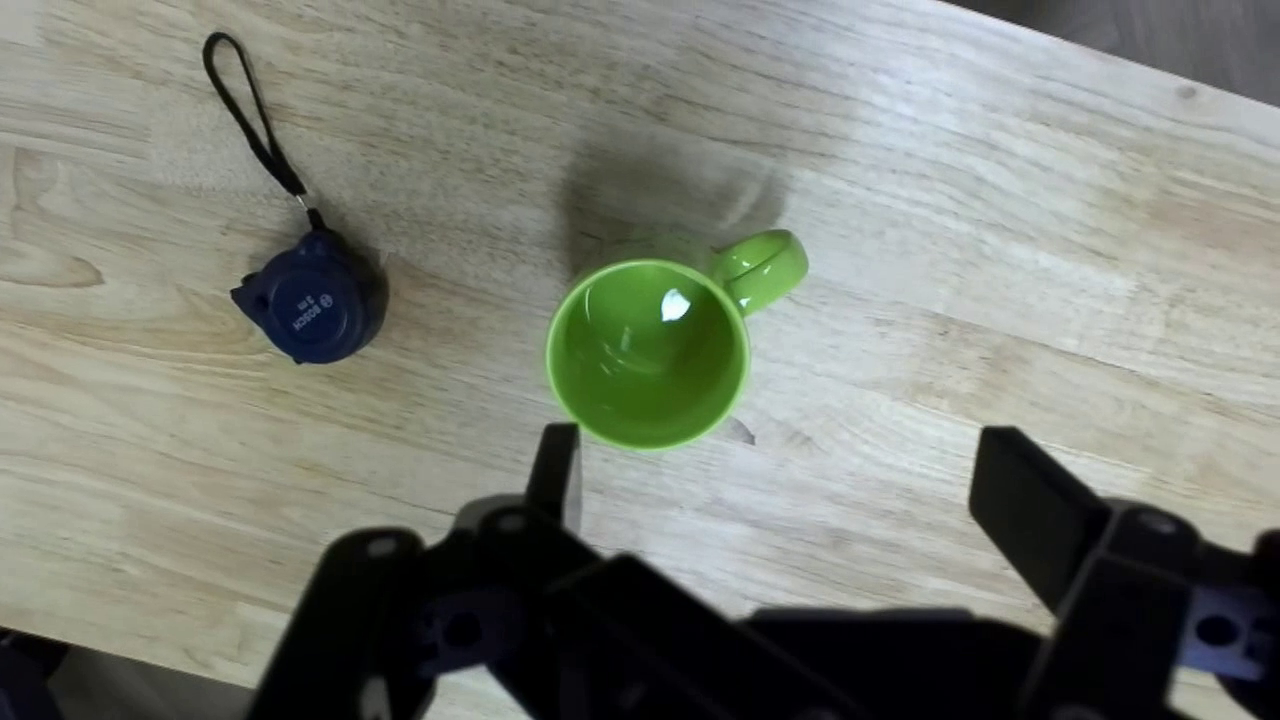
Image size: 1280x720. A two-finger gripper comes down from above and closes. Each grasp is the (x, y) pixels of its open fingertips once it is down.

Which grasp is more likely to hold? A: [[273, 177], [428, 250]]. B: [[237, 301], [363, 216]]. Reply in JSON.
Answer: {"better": "B", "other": "slips"}

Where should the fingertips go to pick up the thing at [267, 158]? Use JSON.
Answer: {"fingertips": [[250, 252], [399, 322]]}

